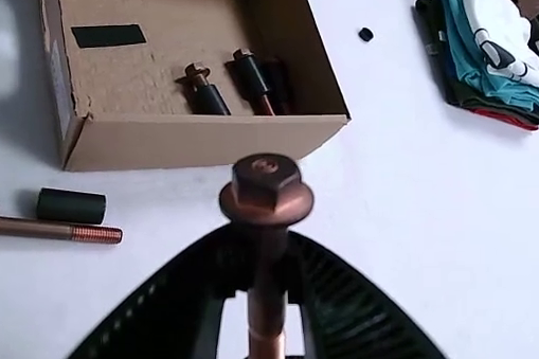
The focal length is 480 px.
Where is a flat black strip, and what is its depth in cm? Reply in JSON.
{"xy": [108, 36], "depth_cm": 34.7}
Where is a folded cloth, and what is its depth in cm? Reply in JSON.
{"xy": [489, 36], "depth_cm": 56.4}
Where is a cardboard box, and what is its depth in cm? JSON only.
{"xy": [203, 140], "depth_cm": 30.7}
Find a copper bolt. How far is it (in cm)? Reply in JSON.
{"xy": [264, 198], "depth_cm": 10.7}
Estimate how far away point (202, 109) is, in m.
0.351
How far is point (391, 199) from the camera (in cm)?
43.3
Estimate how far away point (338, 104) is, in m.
0.363
